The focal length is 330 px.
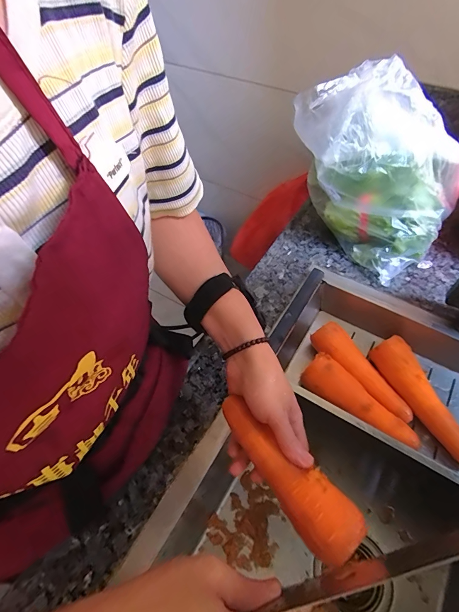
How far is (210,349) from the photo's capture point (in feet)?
1.547

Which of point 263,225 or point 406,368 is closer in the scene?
point 406,368

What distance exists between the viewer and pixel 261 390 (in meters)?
0.308

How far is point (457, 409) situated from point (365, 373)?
0.464 ft

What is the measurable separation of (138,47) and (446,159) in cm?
41.9

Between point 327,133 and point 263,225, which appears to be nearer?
point 327,133

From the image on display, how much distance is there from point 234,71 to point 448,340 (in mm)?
1015

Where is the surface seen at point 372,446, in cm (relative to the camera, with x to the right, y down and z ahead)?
(26.2, 25.7, 60.4)

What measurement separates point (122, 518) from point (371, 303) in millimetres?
424

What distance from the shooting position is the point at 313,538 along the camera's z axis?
0.285 metres

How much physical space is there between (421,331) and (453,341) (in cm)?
4.2

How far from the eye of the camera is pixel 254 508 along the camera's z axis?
53.3 cm

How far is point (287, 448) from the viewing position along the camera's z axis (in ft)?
0.995

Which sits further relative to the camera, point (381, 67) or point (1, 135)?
point (381, 67)

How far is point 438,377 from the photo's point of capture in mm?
477

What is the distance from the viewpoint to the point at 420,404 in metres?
0.435

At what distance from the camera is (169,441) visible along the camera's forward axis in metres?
0.403

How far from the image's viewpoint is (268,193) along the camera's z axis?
3.747 feet

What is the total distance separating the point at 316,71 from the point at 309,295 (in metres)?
0.781

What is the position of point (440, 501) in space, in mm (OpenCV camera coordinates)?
(332, 307, 517)

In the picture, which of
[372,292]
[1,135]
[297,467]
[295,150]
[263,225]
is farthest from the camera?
[263,225]

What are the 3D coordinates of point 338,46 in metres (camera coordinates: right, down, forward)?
(0.288, -0.688, 0.858)

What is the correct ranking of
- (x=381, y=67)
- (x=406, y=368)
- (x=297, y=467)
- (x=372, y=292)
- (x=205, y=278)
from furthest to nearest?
(x=372, y=292), (x=406, y=368), (x=381, y=67), (x=205, y=278), (x=297, y=467)
